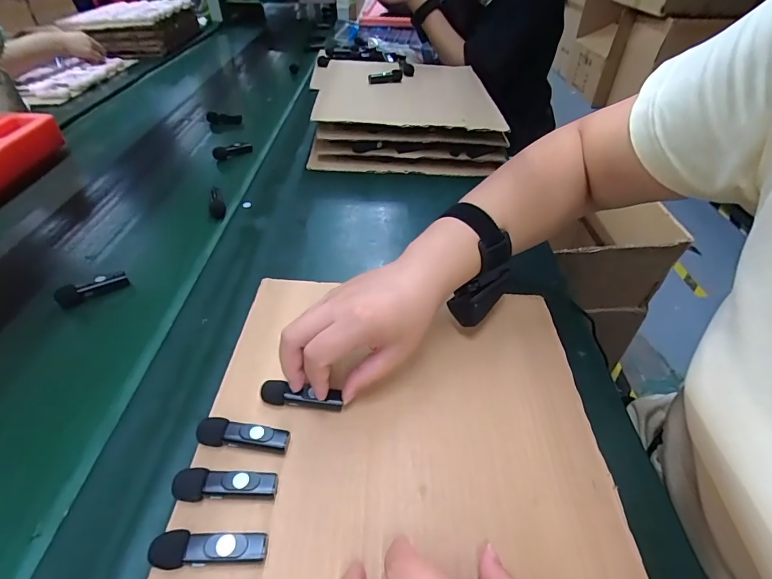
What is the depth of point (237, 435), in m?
0.283
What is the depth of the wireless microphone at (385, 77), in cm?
74.2
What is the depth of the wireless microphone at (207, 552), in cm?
24.0
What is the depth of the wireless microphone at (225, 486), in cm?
26.8
